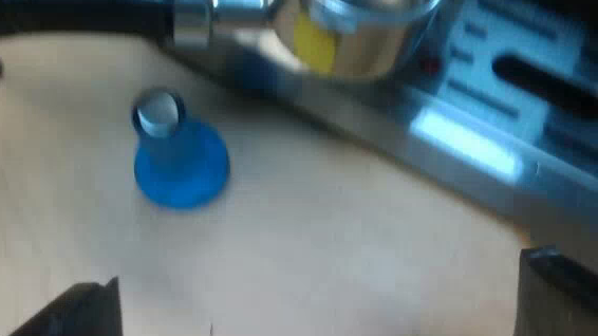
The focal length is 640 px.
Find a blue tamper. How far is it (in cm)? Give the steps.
Location: (180, 156)
Edges: (136, 150), (225, 145)
Size in the image = √((225 − 136)² + (150 − 145)²) = 89 px
Real size ≈ 4.7 cm
Distance from the camera = focal length × real size / size in the image = 640 × 4.7 / 89 = 33.8 cm
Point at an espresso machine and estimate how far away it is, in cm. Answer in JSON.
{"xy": [505, 114], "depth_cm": 30.5}
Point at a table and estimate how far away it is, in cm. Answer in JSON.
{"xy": [325, 252], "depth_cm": 34.1}
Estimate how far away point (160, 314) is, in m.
0.329
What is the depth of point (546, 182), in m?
0.297
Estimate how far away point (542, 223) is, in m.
0.311
